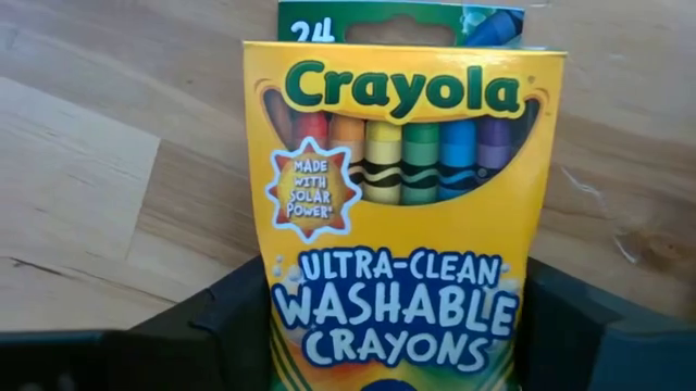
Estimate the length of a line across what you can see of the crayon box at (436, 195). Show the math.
Physical size ≈ 6.1 cm
Edges: (252, 195), (544, 195)
Size in pixels = 544 - 252 = 292 px
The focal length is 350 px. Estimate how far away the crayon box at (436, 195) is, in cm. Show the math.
Depth = focal length × physical size / size in pixels = 350 × 6.1 / 292 = 7.3 cm
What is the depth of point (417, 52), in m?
0.07
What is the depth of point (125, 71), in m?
0.11
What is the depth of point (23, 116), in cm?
10.9
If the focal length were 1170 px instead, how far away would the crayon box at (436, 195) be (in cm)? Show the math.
Depth = focal length × physical size / size in pixels = 1170 × 6.1 / 292 = 24.4 cm
